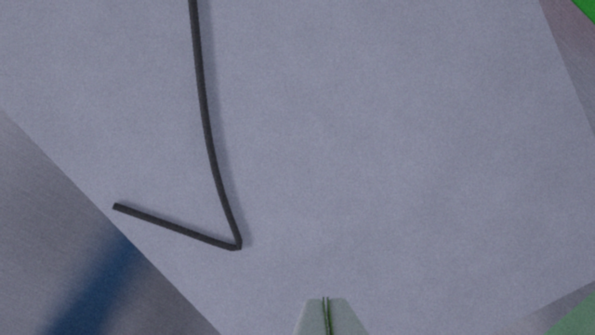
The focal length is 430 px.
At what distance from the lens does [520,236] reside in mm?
369

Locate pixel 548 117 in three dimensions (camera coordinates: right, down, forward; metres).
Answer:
(0.191, -0.038, 0.330)

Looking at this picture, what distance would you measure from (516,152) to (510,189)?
0.032 meters

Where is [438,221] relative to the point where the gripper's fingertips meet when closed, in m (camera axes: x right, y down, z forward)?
(0.107, -0.004, 0.205)

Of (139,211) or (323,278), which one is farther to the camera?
(323,278)

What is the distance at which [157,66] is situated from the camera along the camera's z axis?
0.988 feet

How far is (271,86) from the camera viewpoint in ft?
1.018

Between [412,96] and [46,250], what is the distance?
0.316 meters

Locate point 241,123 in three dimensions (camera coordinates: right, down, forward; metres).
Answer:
(-0.042, -0.033, 0.319)

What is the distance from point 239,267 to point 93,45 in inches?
8.01

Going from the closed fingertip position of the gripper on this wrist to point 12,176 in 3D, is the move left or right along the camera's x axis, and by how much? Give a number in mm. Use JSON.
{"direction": "left", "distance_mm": 226}

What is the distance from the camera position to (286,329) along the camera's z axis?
39.4cm

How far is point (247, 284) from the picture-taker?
37.3cm

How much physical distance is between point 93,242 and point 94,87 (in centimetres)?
12.9

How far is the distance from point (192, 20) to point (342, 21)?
101 mm

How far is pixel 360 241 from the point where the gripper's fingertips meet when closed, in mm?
213

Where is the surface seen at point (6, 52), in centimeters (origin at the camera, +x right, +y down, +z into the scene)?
(-19.7, -7.8, 29.3)

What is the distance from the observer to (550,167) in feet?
1.135

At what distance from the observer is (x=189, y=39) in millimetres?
296

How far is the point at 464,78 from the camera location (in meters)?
0.315

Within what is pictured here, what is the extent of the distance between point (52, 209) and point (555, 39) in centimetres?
39.9

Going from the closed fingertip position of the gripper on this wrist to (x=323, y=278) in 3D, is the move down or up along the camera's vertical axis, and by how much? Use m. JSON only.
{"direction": "down", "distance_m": 0.047}

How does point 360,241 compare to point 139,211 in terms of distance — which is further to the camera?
point 360,241

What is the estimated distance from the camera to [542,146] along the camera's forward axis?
33.9 centimetres
